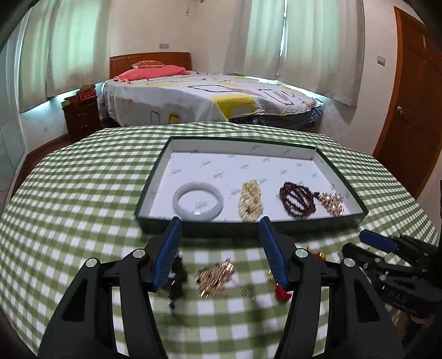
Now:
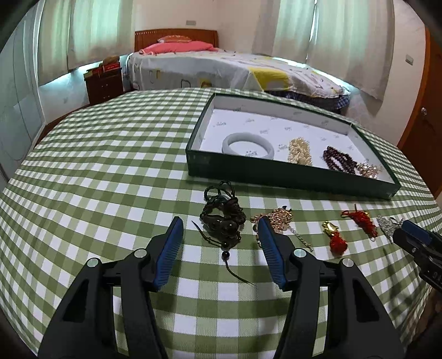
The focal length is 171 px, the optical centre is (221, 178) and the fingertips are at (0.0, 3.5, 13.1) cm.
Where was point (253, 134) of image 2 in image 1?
[205, 183]
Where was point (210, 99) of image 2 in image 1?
[166, 145]
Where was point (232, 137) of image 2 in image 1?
[183, 189]
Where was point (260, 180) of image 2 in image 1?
[206, 234]
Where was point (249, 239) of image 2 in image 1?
[192, 292]
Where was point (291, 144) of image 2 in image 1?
[243, 188]
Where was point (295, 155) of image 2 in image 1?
[246, 200]
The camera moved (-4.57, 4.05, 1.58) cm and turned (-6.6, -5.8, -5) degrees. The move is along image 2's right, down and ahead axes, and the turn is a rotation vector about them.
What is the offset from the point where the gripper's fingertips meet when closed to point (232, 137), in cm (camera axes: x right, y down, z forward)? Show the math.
Same point in image 1: (183, 189)
Lens distortion: small
Corrected for the turn = (183, 189) rotated by (6.6, 5.8, 5) degrees = (201, 167)
Shift in x = 201 - 232 = -31 px
Pixels from centre = 201 - 221 = -20 px
Depth = (focal length * move right - pixels from centre * move ahead) / shift = (171 * (-4.57) - (-20) * 1.58) / (-31) = (-781.47 - (-31.6)) / (-31) = -749.87 / (-31) = 24.2 cm
Right of the camera = (x - centre x) * depth / focal length = (232 - 221) * 24.2 / 171 = 1.6 cm
Down from the camera = (y - centre y) * depth / focal length = (137 - 178) * 24.2 / 171 = -5.8 cm
From the fingertips = (right, down, depth) - fingertips = (1.6, -5.8, 24.2) - (0.0, 3.5, 13.1) = (1.6, -9.3, 11.1) cm
If I closed now, would that point be between the fingertips? no
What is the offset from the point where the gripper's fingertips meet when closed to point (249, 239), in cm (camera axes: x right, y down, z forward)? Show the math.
Same point in image 1: (192, 292)
Lens distortion: too large to triangulate
Depth by eye ~ 13.7 cm
Right of the camera ~ 2.4 cm
Down from the camera ~ 5.2 cm
From the fingertips = (right, down, depth) - fingertips = (2.4, 5.2, 13.7) - (0.0, 3.5, 13.1) = (2.4, 1.7, 0.6) cm
If I closed now, would that point be between the fingertips? maybe
